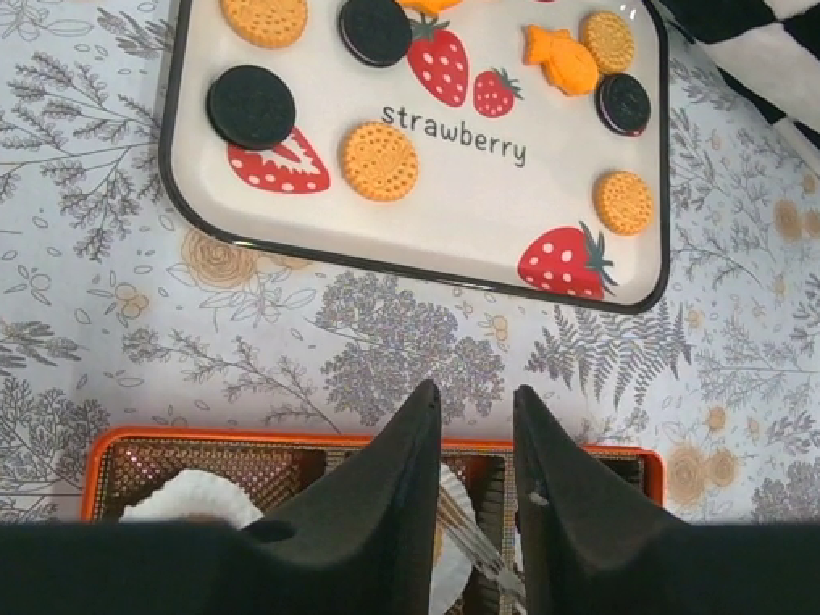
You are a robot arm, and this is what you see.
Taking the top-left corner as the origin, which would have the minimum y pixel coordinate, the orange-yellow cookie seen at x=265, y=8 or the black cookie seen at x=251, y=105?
the orange-yellow cookie

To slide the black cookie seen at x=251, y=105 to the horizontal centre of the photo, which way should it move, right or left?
right

